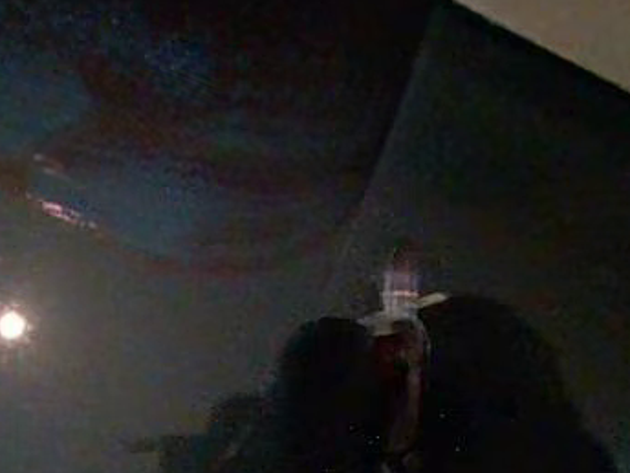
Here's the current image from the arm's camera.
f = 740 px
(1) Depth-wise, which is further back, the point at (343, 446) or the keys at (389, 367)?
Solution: keys at (389, 367)
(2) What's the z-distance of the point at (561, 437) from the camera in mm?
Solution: 68
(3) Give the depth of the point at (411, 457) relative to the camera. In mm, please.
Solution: 85
